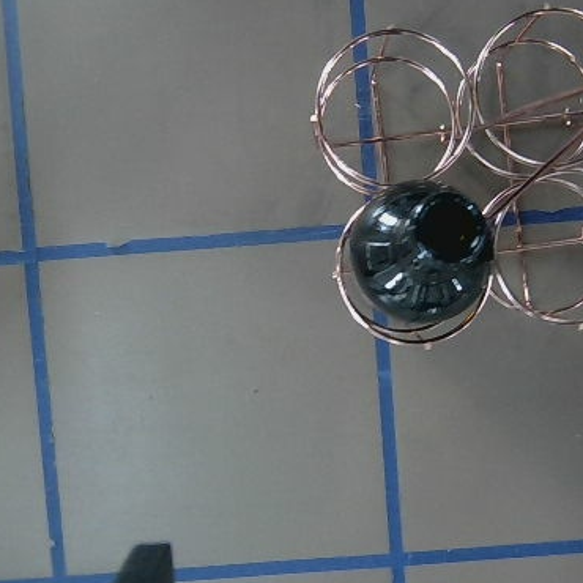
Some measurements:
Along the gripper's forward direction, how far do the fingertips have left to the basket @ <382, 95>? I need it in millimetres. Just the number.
364
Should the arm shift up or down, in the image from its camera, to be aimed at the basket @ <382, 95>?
up
